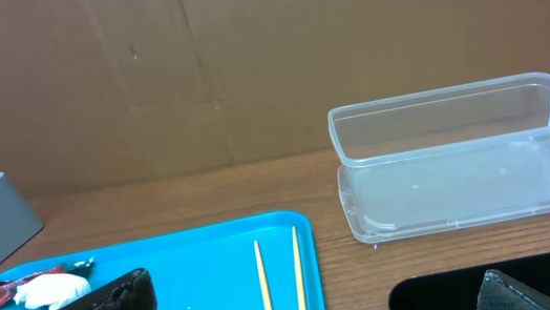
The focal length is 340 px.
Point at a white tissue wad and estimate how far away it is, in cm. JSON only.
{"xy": [53, 290], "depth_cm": 34.9}
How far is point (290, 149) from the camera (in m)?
0.638
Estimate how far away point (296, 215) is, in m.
0.429
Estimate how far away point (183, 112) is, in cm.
59.7
